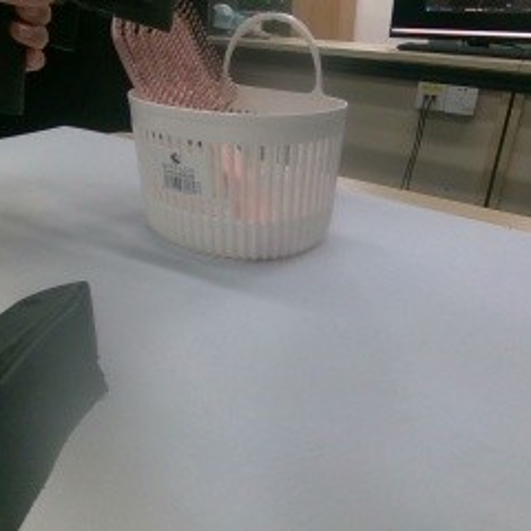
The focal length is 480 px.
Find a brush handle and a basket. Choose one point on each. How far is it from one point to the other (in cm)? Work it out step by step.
Brush handle: pixel (7, 51), depth: about 33.1 cm
Basket: pixel (237, 167), depth: about 29.8 cm
Offset in the image plane: about 18.5 cm
Depth offset = 33.1 - 29.8 = 3.3 cm
Straight-line distance = sqrt(offset in the image plane^2 + depth offset^2) = sqrt(18.5^2 + 3.3^2) = 18.8 cm
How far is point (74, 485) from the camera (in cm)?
17.6
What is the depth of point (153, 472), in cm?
18.2
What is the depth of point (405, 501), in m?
0.174
